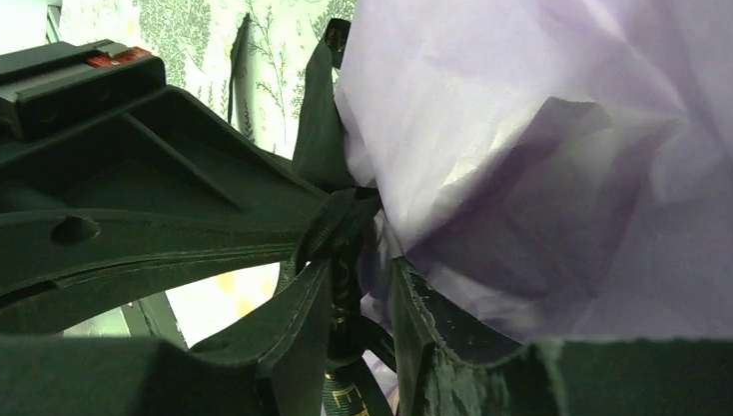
> Compute the depth of the point at column 283, row 231 in camera coordinates. Answer in centimeters.
Its depth is about 13.2 centimetres.
> Between the point at column 350, row 224 and the point at column 570, row 89, what's closest to the camera?
The nearer one is the point at column 570, row 89.
> Compute the depth of the point at column 396, row 66 in camera coordinates. Answer in centimeters.
Estimated at 12.1 centimetres.
